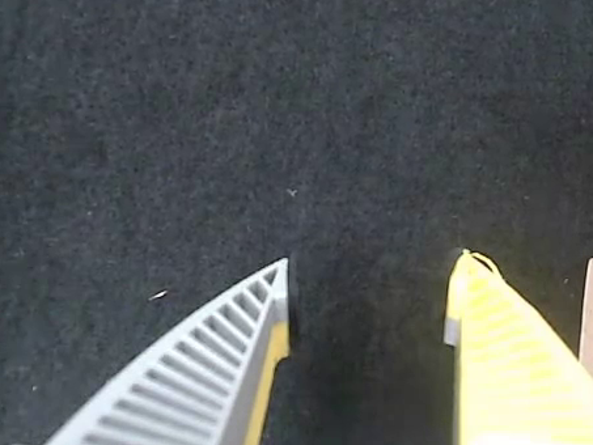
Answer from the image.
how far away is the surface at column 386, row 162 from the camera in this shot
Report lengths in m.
It's about 0.159 m away.
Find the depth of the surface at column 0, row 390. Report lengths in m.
Close to 0.145 m.
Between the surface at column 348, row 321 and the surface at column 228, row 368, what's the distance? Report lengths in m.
About 0.059 m apart.
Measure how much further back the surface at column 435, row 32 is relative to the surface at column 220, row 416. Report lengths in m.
It's 0.078 m deeper.
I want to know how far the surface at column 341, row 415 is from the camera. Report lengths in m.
Roughly 0.148 m from the viewpoint.
